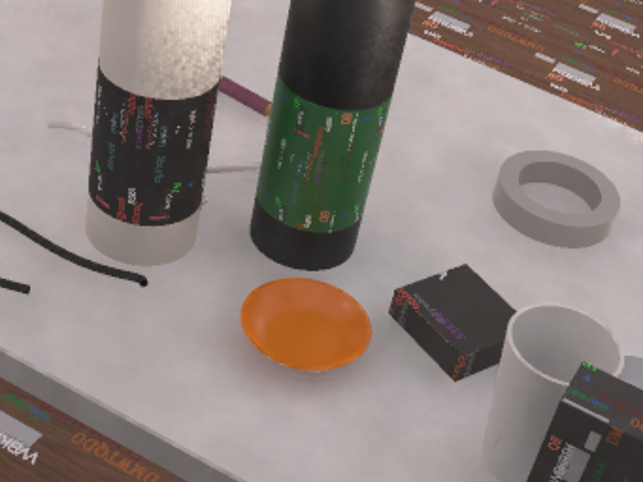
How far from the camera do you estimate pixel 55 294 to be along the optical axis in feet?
3.134

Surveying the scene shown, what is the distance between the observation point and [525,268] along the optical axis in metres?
1.077

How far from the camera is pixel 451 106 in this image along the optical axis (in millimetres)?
1255

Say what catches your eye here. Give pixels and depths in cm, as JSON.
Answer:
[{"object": "bottle", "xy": [159, 74], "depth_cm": 88.6}]

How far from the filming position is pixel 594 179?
3.789 ft

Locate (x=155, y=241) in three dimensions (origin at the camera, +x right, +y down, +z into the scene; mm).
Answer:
(-126, 1, 983)

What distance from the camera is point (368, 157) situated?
3.195 feet

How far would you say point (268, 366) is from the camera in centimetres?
93.6

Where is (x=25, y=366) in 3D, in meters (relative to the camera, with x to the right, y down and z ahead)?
(-0.205, 0.087, 0.900)

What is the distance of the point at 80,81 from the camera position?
3.855 feet

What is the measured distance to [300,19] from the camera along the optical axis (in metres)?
0.904
